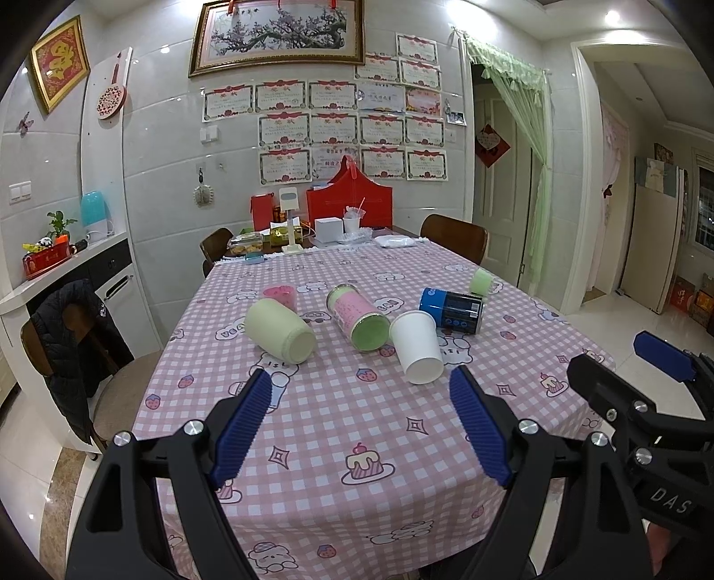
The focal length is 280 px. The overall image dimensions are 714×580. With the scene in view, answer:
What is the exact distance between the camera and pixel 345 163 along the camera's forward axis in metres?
1.268

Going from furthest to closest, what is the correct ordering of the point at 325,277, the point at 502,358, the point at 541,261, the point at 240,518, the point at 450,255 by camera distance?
1. the point at 541,261
2. the point at 450,255
3. the point at 325,277
4. the point at 502,358
5. the point at 240,518

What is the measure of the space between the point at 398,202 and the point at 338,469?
1514 mm

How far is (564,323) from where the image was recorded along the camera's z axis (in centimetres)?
47.3

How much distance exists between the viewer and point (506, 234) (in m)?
2.256

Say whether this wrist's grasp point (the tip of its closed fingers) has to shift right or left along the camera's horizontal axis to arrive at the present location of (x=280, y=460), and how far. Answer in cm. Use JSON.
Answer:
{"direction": "left", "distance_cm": 8.4}

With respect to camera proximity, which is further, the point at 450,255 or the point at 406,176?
the point at 406,176

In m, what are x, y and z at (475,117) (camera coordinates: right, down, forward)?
(1.103, -1.732, 2.031)

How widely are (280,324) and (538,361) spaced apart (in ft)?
1.366

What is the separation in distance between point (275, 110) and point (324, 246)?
850mm

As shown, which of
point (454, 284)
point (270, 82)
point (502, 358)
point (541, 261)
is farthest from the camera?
point (541, 261)

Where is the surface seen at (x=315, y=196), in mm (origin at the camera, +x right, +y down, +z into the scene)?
(-209, -486, 1232)

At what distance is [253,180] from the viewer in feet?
4.152

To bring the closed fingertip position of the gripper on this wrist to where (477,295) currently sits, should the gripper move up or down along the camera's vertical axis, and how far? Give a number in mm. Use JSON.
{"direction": "up", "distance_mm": 44}

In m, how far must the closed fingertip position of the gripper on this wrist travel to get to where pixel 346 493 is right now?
0.175

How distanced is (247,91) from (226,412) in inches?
62.00

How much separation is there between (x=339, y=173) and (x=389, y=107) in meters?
0.514

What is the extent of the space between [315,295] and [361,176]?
82.2cm

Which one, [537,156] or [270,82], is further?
[537,156]

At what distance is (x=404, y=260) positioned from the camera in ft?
2.808

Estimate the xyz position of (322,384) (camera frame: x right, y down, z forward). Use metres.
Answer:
(-0.052, 0.118, 0.365)

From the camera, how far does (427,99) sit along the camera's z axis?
1305 millimetres

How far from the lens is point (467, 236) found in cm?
103.4

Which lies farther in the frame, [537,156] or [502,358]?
[537,156]

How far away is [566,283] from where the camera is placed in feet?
6.182

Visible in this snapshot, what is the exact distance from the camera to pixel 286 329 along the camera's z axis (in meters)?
0.377

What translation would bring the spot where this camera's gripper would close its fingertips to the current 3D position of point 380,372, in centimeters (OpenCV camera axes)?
(3.0, 7.2, 25.6)
